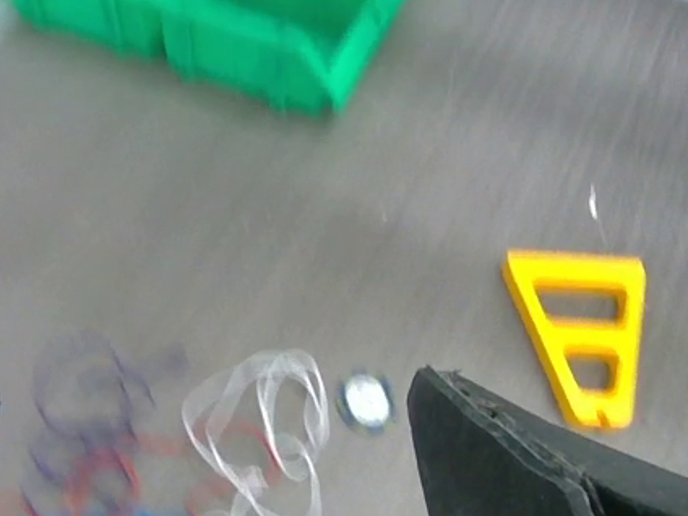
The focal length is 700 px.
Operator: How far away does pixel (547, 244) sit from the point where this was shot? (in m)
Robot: 0.565
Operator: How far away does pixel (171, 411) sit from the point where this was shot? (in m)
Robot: 0.457
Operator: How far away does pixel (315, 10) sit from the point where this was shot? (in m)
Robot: 0.658
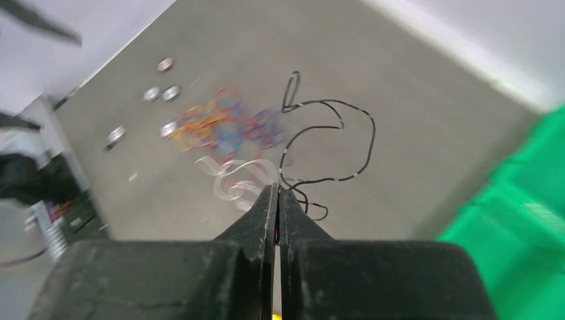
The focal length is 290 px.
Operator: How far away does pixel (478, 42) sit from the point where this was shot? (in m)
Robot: 0.478
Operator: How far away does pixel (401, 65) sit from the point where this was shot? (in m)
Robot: 0.524
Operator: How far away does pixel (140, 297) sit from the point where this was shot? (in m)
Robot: 0.031
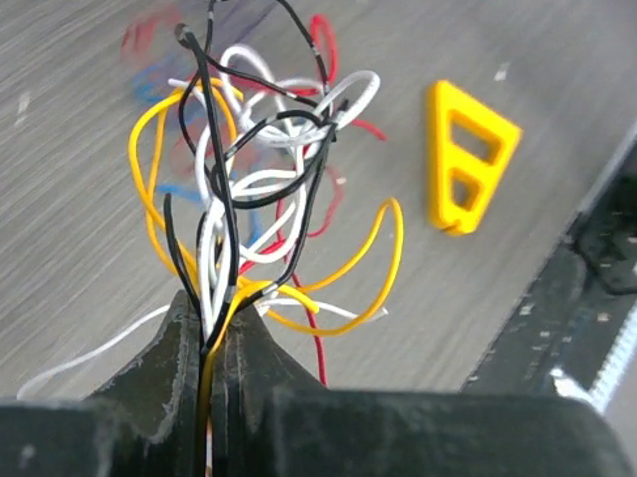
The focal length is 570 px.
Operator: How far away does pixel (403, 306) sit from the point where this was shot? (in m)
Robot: 0.465
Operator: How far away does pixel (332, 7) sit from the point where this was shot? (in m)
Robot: 0.489
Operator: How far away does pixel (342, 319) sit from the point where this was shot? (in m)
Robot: 0.433
